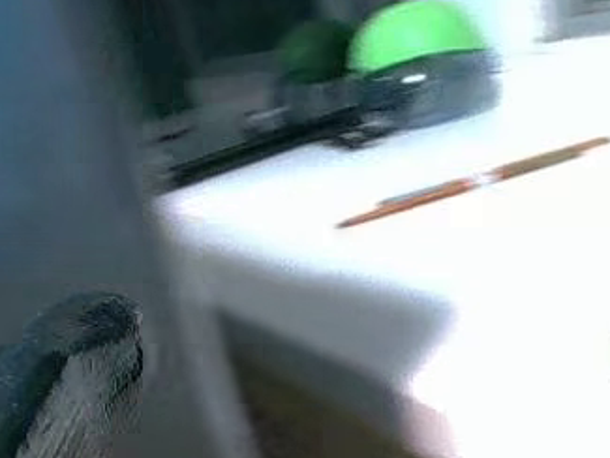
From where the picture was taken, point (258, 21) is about 35 in away.
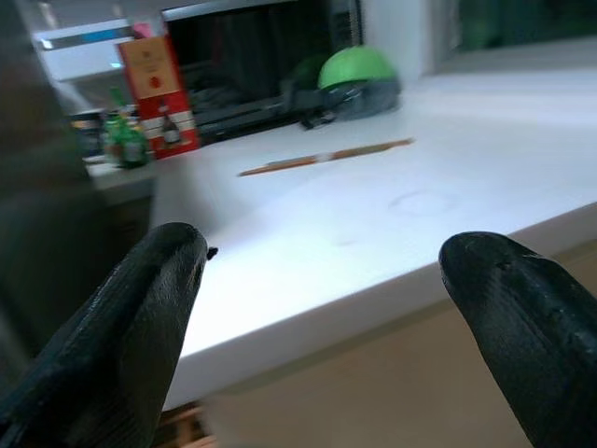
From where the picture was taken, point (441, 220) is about 12 in away.
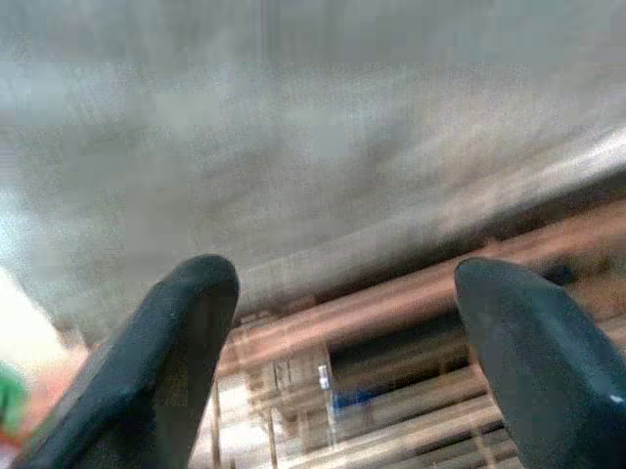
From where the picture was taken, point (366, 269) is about 8 in away.
